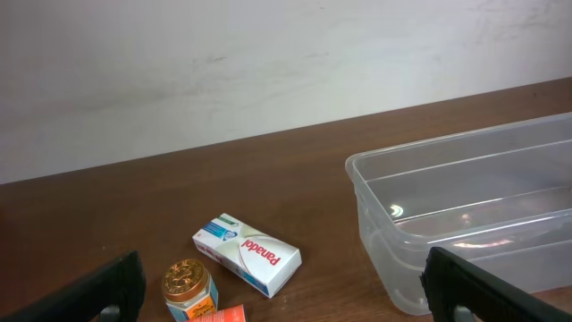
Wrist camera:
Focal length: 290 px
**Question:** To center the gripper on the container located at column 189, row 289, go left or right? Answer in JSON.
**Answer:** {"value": "left"}

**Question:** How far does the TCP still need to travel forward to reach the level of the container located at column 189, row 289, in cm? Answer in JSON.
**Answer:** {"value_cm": 9.8}

